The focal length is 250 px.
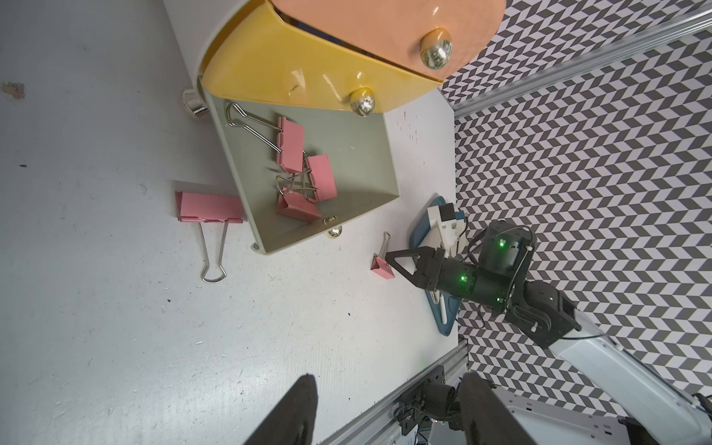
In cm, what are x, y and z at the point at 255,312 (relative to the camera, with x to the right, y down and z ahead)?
(-13.5, 7.9, 28.0)

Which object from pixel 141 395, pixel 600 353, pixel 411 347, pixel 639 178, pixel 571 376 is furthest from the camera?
pixel 571 376

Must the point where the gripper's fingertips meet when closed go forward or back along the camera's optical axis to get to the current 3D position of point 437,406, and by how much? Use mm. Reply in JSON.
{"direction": "back", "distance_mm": 19}

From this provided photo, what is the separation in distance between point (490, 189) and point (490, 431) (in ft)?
2.715

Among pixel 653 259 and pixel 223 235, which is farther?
pixel 653 259

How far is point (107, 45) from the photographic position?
197mm

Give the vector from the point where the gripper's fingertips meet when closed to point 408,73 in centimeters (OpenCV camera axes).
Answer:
(2.7, -18.0, 11.3)

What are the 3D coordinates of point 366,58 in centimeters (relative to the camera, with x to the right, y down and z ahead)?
(-0.6, -11.4, 16.8)

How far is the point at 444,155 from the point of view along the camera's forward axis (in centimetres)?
74.6

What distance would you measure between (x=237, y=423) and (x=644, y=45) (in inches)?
40.94

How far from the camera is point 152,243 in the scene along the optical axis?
8.35 inches

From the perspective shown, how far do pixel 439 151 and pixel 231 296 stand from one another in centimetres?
64.3

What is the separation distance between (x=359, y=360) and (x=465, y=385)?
14.31 inches

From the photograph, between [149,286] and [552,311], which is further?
[552,311]

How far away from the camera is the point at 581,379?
2.113 feet

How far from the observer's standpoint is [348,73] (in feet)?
0.593

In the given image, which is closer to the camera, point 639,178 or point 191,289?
point 191,289

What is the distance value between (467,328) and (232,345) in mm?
744

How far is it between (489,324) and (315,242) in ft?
2.183

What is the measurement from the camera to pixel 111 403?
189 millimetres

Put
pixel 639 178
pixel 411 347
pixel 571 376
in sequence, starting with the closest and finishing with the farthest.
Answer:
pixel 411 347 < pixel 639 178 < pixel 571 376

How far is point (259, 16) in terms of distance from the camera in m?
0.118

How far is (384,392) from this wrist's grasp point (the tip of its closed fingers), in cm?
42.7

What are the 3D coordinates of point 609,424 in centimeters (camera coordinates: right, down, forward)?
(34.2, 25.6, 36.3)

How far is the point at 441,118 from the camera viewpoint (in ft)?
2.460

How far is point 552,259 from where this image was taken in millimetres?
697

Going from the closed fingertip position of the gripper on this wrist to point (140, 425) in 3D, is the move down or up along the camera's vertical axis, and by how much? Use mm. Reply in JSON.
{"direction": "down", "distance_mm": 91}
